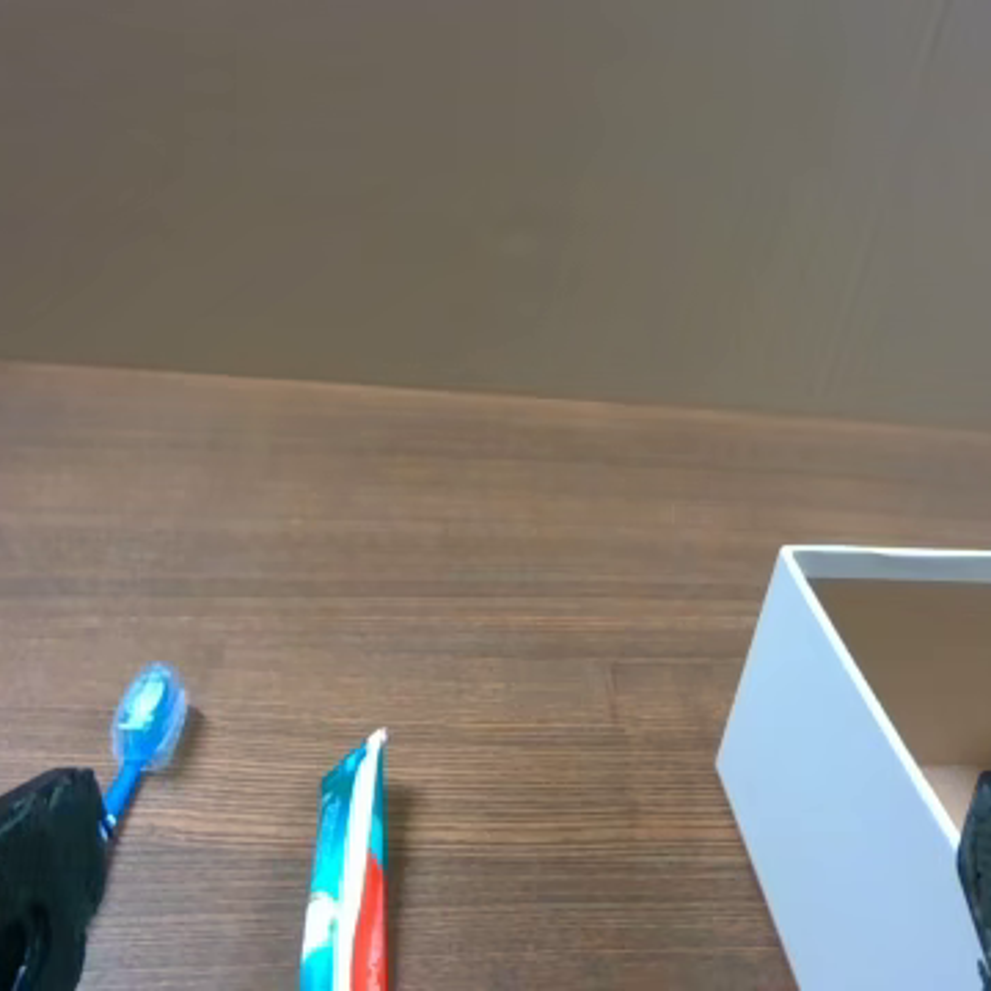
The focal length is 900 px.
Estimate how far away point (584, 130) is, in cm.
54.2
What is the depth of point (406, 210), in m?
0.559
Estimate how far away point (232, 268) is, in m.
0.570
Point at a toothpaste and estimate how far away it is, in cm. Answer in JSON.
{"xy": [356, 898], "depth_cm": 25.3}
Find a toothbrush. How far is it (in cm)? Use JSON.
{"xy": [155, 700], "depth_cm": 31.0}
